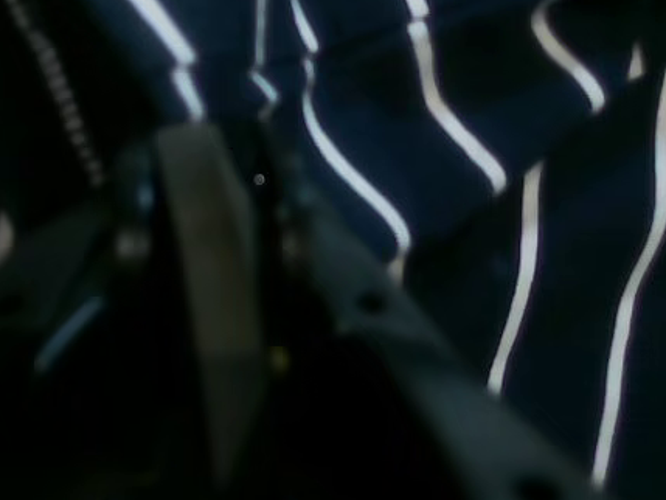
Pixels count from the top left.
| viewer distance to point <461, 72> | 16 centimetres |
| distance between point <333, 56> and point <185, 151> | 6 centimetres |
| point <333, 56> camera depth | 15 centimetres |
| nearest to cam (point <309, 17>|point <185, 151>) | point <185, 151> |
| point <587, 347> depth | 18 centimetres |
| point <410, 97> or point <210, 286> farther away | point <410, 97> |
| point <461, 72> → point <309, 17> length | 3 centimetres |
